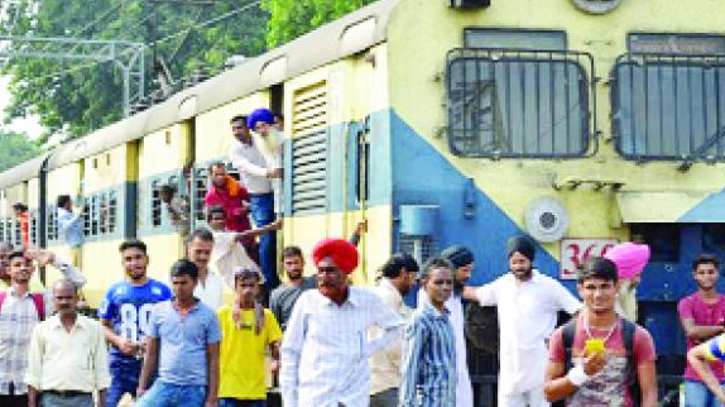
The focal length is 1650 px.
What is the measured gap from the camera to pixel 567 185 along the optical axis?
35.7 feet

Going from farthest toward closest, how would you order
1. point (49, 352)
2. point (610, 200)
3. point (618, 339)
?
point (610, 200)
point (49, 352)
point (618, 339)

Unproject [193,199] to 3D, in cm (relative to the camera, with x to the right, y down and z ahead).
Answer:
(-162, -4, 1578)

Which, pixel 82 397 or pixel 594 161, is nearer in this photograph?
pixel 82 397

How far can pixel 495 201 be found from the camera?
1077 cm

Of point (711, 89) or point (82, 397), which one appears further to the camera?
point (711, 89)

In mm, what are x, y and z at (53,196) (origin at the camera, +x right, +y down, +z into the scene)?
(-4546, -103, 24126)

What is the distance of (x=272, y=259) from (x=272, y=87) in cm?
143

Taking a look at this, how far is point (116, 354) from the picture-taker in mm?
10508

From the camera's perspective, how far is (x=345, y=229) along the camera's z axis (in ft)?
37.1

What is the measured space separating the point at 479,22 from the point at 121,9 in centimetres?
3338

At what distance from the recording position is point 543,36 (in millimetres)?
11086

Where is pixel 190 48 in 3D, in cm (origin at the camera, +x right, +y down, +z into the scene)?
(-451, -405, 4300)

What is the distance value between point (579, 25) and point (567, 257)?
1.58 meters

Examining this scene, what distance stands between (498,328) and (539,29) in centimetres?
202

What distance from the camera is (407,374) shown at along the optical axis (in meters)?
8.48

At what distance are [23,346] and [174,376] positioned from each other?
0.95 metres

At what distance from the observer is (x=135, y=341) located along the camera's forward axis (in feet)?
33.7

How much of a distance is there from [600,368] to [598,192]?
173 inches

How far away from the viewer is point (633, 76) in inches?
438

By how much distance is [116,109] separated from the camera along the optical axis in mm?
44806

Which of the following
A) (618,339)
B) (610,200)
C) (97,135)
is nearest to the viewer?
(618,339)

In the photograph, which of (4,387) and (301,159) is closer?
(4,387)
